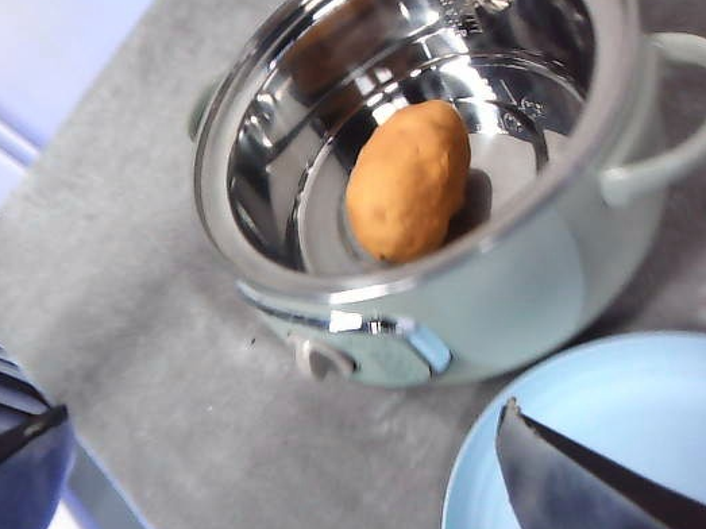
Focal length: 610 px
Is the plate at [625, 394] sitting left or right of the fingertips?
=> right
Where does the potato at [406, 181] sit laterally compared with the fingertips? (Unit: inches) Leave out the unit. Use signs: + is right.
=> 2.5
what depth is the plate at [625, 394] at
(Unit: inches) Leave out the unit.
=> 12.2
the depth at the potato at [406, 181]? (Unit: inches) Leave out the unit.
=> 12.5
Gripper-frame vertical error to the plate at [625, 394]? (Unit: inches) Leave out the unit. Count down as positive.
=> 3.3
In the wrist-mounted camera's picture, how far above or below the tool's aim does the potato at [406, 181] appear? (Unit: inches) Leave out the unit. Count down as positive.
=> -0.7
